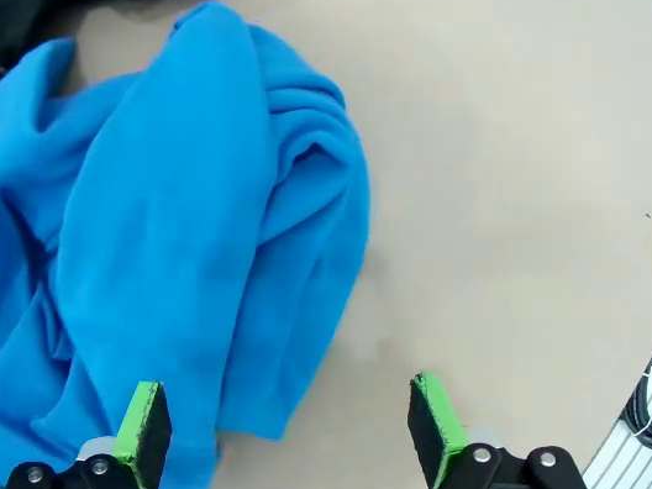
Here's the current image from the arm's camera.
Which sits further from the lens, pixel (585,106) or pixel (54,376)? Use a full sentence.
Comparing how far pixel (54,376) and pixel (585,106) are from the camera, the farther is pixel (585,106).
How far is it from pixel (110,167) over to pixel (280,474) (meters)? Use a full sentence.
The Euclidean distance from pixel (110,167) to pixel (280,474) measures 0.189 m.
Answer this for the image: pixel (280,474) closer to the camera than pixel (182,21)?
No.
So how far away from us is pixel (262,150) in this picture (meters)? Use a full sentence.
The range from the camera to pixel (262,150) is 0.155 m.
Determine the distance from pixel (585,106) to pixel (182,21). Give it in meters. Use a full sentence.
In the real scene, pixel (585,106) and pixel (182,21) are separated by 0.211 m, point to point.
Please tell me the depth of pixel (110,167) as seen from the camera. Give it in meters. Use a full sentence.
Pixel (110,167) lies at roughly 0.143 m from the camera.
